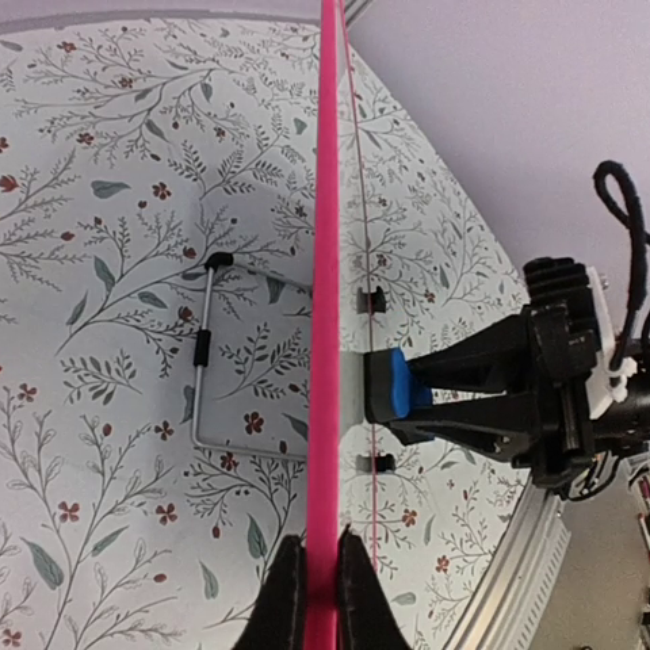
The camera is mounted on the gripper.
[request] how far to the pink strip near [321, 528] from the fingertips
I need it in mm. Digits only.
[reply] 15
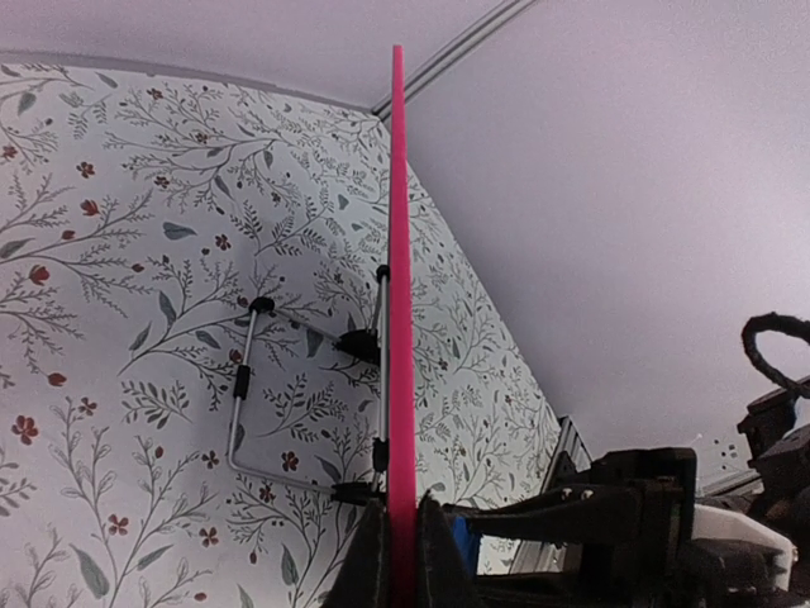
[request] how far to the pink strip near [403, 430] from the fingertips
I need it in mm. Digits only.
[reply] 22
